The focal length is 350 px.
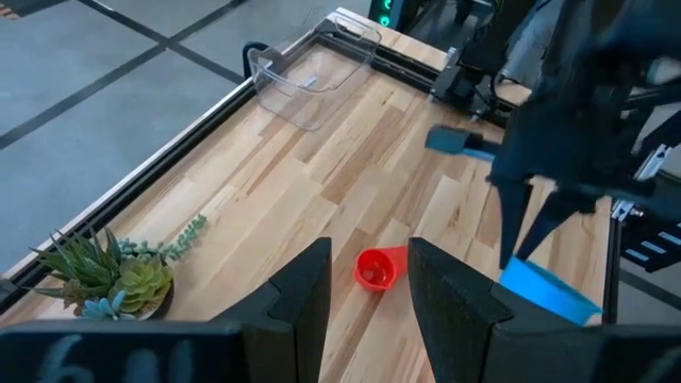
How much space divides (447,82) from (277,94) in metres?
0.38

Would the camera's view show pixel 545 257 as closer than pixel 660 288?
Yes

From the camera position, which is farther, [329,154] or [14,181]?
[14,181]

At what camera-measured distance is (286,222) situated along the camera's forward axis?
0.55 metres

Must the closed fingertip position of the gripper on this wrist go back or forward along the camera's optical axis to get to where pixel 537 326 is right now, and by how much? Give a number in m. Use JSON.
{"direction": "back", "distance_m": 0.052}

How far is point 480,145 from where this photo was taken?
276 millimetres

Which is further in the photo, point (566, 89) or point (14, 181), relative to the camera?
point (14, 181)

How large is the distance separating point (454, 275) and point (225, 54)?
230.6cm

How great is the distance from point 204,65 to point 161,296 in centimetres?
191.4

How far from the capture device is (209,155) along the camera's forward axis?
606 mm

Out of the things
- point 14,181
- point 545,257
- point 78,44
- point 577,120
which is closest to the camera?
point 577,120

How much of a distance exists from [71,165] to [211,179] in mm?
1360

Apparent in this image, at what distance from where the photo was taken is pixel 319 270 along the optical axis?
0.08 metres

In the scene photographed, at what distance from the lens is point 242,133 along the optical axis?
645 millimetres

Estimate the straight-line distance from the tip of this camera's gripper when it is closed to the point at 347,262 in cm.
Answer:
43.1

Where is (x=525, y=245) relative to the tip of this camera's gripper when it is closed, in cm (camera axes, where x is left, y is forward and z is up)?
(-12.7, 14.9, -1.9)

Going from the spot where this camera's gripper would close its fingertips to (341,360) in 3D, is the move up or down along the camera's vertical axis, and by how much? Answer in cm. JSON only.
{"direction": "down", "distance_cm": 20.0}

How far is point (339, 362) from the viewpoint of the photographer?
1.482 ft

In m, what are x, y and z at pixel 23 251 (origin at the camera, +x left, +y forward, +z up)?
(1.205, 1.287, -0.217)

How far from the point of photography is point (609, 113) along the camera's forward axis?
21.2cm

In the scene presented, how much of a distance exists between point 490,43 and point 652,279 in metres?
1.64

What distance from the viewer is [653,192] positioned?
0.695 feet

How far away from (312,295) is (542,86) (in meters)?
0.23

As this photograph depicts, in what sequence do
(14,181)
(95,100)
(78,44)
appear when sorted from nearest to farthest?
(14,181), (95,100), (78,44)

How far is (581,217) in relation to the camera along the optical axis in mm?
649

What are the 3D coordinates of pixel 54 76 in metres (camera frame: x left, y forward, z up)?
(1.516, 1.793, 0.622)

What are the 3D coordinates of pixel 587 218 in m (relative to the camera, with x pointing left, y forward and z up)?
(-0.468, 0.652, -0.047)
